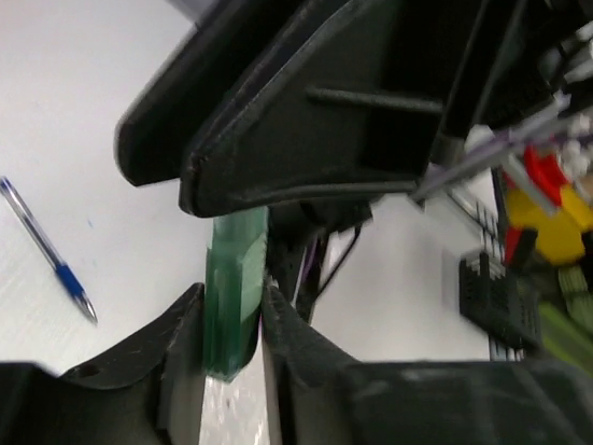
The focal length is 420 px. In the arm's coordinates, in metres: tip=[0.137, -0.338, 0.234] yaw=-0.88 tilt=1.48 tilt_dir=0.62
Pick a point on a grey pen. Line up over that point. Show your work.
Grey pen: pixel (62, 272)
Going straight down, the gripper lands at: (235, 292)
Offset right in the image ≈ -0.030 m
Offset up in the image ≈ 0.095 m
Image right, in the arm's axes = (cos(yaw), sin(yaw)) = (cos(-0.88), sin(-0.88)) = (0.637, -0.771)
Image up, in the arm's axes = (-sin(yaw), cos(yaw)) = (0.771, 0.637)
Move = offset right · image right + offset up · image up = -0.030 · (0.637, -0.771) + 0.095 · (0.771, 0.637) = (0.054, 0.084) m
New position = tip + move = (0.137, -0.338) + (0.054, 0.084) = (0.191, -0.254) m
Length of the move = √(0.054² + 0.084²) = 0.100 m
Already lined up (within 0.02 m)? 0.100 ≥ 0.02, so no
